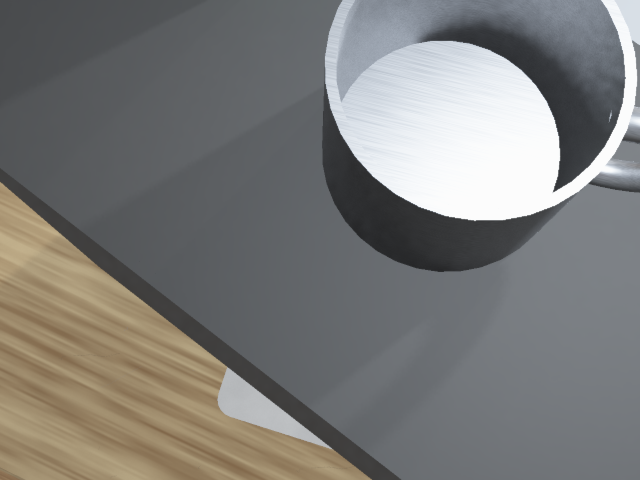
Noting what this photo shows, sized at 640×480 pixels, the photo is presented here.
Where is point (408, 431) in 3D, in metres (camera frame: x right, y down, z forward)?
(0.029, 0.062, 0.339)

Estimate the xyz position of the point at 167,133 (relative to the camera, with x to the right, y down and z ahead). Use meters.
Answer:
(-0.053, -0.037, 0.359)

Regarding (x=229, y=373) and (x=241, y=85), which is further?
(x=229, y=373)

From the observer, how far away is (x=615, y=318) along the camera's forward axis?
1.139 feet

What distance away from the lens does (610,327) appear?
1.137 ft

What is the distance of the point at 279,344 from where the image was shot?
0.345 meters

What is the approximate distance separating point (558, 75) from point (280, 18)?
0.099 metres

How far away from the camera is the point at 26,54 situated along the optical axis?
364mm

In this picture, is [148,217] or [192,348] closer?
[148,217]

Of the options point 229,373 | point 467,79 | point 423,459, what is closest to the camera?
point 423,459

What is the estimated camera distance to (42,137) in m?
0.358

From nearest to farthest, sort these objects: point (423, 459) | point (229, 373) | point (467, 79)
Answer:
point (423, 459) < point (467, 79) < point (229, 373)

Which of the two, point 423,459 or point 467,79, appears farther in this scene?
point 467,79

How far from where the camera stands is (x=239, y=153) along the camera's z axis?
1.173ft

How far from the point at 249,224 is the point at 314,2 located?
8.3 cm

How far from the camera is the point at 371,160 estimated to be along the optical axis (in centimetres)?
27.4

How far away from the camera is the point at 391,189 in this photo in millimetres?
273

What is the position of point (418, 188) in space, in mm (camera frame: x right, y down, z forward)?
(33, -17, 351)

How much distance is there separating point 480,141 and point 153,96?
114mm

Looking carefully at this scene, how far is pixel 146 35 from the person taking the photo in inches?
14.40

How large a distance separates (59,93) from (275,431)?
47.3 cm

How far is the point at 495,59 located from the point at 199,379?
19.32 inches

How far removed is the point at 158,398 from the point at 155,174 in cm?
46.4
